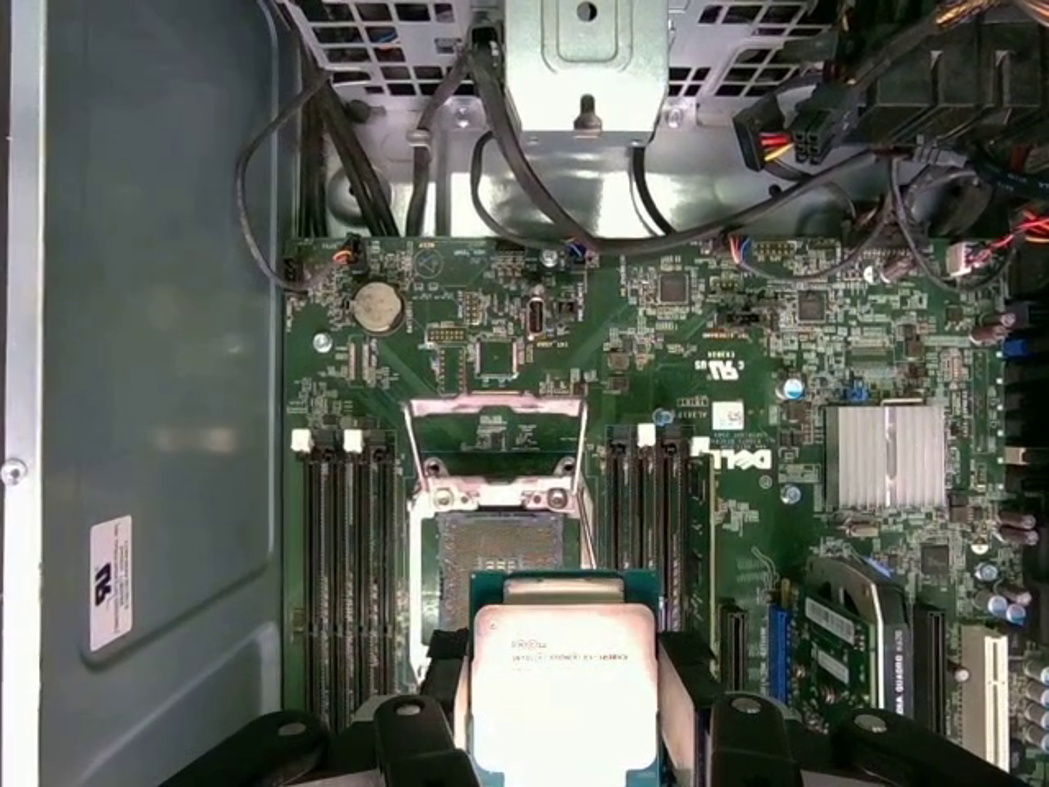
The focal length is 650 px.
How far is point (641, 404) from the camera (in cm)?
27.0
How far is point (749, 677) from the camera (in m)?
0.268
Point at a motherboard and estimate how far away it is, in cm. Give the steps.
Pixel: (784, 446)
Endpoints: (283, 500), (1021, 516)
Apparent span = √((1021 − 283)² + (516 − 500)²) = 738 px
Actual span ≈ 30.6 cm
Depth = focal length × actual span ÷ apparent span = 650 × 30.6 ÷ 738 = 27.0 cm
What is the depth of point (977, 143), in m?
0.224
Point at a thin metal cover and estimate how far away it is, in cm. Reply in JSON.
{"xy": [563, 681], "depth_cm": 14.5}
